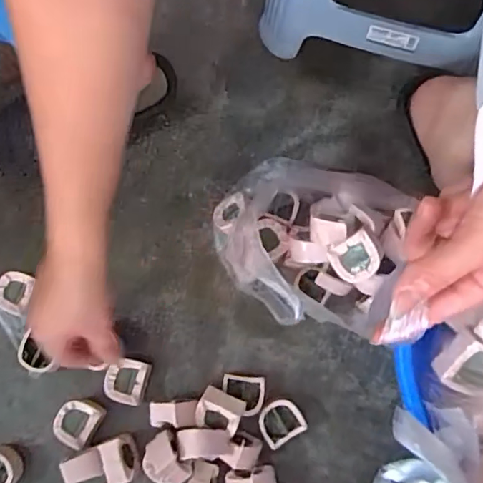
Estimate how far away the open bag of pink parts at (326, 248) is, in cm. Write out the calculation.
Opposite edges: (212, 224), (402, 262)
Real size ≈ 20.7 cm
Size in pixels = √((402 − 212)² + (262 − 224)²) = 194 px
Focal length ≈ 520 px
Depth = focal length × real size ÷ size in pixels = 520 × 20.7 ÷ 194 = 55.5 cm
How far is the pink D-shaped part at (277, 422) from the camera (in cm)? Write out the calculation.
Opposite edges: (262, 437), (301, 411)
Real size ≈ 5.1 cm
Size in pixels = √((301 − 262)² + (437 − 411)²) = 47 px
Depth = focal length × real size ÷ size in pixels = 520 × 5.1 ÷ 47 = 56.4 cm
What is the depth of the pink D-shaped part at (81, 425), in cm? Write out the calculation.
Opposite edges: (90, 400), (63, 444)
Real size ≈ 5.7 cm
Size in pixels = √((90 − 63)² + (444 − 400)²) = 52 px
Depth = focal length × real size ÷ size in pixels = 520 × 5.7 ÷ 52 = 57.0 cm
